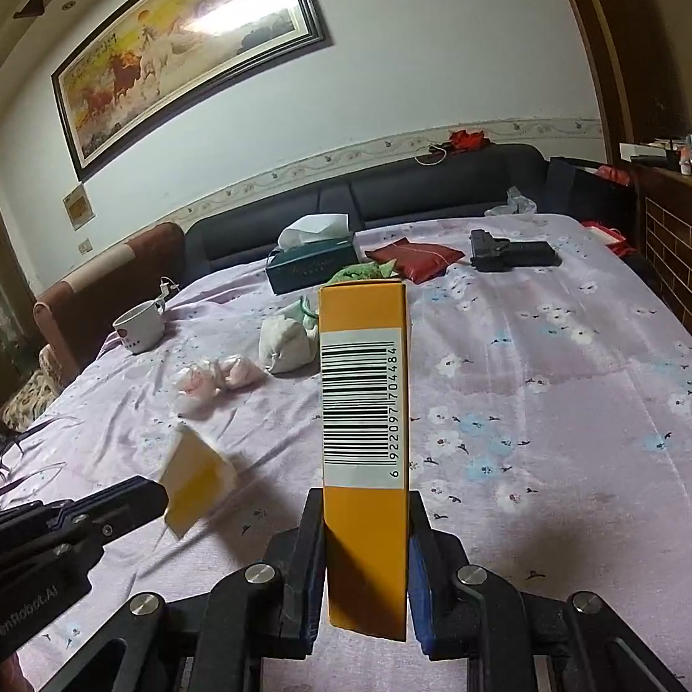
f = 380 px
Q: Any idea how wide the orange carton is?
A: Around 22mm.
